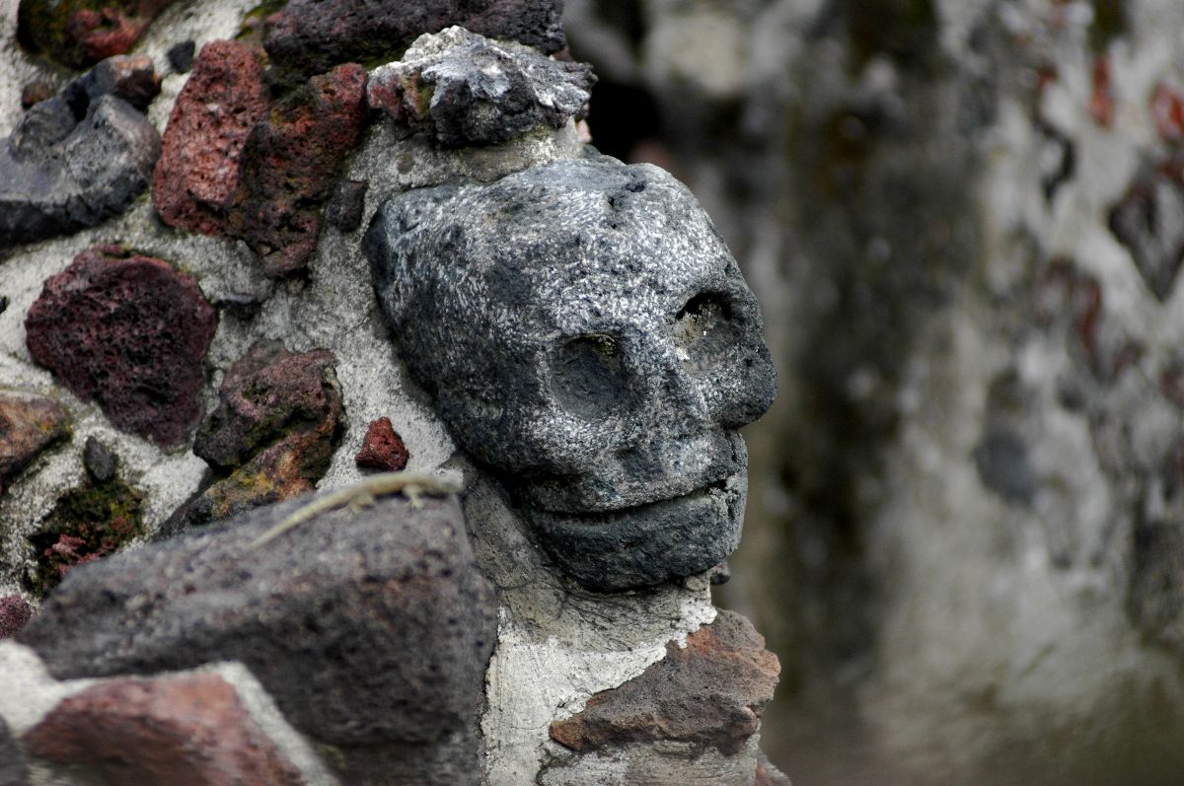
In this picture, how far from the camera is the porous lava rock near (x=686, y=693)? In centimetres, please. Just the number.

91.0

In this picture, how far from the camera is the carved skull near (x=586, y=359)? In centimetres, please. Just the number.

86.2

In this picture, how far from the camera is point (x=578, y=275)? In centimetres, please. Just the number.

84.4

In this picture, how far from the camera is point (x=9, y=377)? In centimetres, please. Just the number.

98.6

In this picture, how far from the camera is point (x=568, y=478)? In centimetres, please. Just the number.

86.7

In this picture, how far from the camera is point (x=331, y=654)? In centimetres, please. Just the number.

74.0

